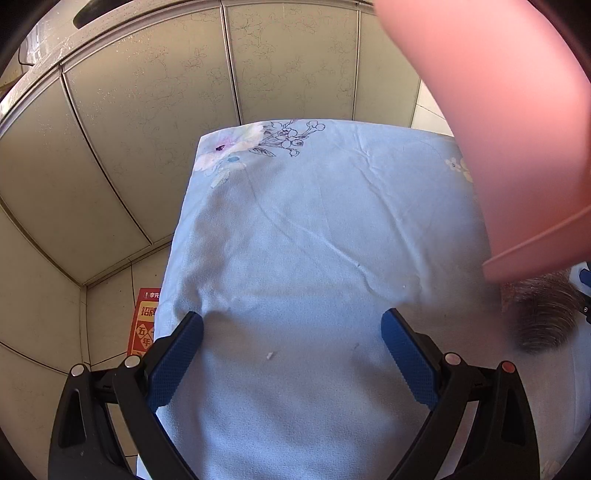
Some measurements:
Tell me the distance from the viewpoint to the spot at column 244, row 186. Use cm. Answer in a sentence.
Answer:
Its depth is about 17.1 cm.
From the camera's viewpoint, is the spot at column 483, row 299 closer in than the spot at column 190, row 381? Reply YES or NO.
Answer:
NO
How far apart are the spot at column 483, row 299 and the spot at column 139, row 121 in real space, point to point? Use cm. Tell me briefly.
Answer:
roughly 66.5 cm
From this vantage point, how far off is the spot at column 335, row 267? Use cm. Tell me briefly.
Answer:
13.6 cm or so.
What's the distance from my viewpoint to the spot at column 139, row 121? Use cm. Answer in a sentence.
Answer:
It's about 38.4 cm away.
